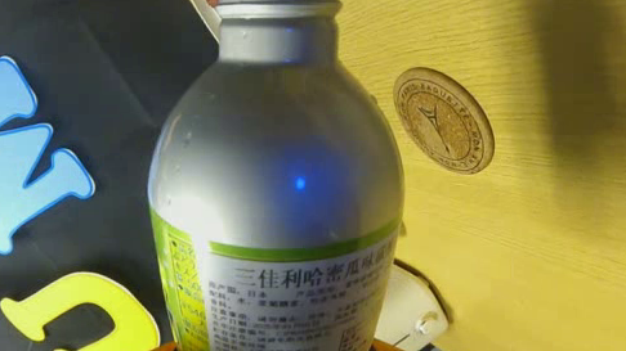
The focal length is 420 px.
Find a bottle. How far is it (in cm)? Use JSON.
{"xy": [278, 161], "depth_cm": 7.9}
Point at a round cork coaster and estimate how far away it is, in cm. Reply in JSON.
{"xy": [445, 118], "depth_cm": 30.1}
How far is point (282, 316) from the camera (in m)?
0.090
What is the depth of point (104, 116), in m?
0.701
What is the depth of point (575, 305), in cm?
29.0
